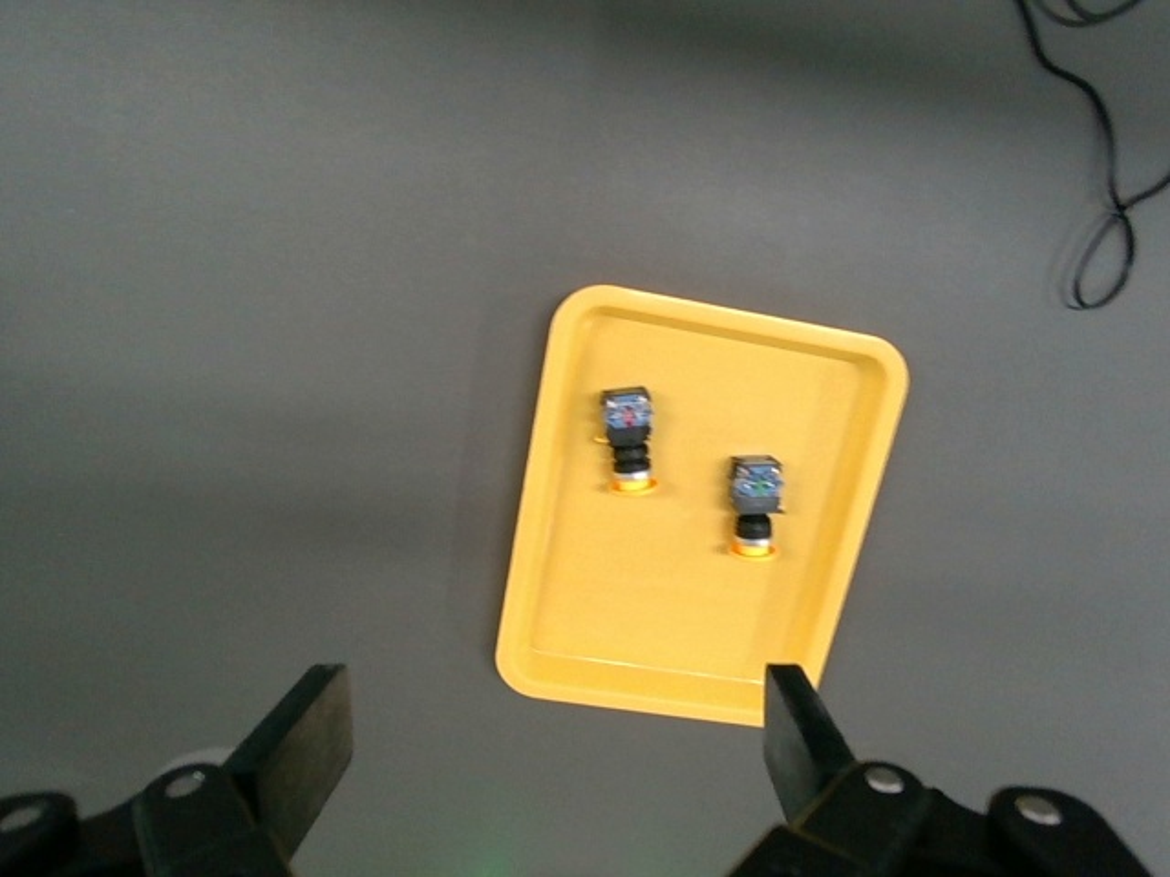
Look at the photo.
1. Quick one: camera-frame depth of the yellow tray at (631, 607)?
58.8 cm
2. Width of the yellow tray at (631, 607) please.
26.6 cm
